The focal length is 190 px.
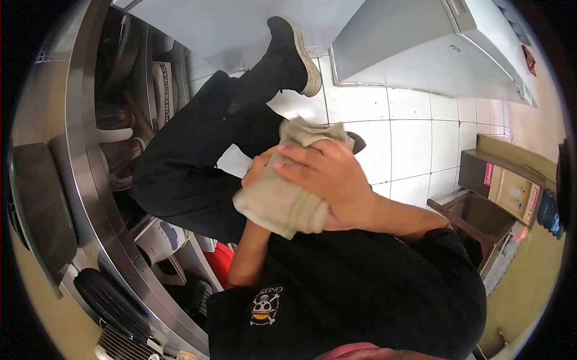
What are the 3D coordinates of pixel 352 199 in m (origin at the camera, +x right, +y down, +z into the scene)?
(0.082, 0.017, 0.223)

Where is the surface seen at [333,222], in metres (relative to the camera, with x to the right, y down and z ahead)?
(0.055, 0.044, 0.215)

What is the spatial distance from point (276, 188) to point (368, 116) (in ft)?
3.083

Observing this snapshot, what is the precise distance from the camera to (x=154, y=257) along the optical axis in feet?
1.378

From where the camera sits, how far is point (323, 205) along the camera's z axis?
203 millimetres

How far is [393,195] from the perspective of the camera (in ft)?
3.516

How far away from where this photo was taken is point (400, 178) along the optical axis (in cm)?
104.8

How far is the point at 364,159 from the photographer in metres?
1.028

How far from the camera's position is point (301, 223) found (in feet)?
0.615

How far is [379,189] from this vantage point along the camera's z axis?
1.071 meters

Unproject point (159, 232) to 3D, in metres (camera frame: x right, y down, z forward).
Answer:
(-0.401, 0.144, 0.461)

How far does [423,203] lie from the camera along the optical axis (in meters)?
1.131

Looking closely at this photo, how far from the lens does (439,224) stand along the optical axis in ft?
0.853

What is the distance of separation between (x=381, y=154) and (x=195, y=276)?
117.2 cm
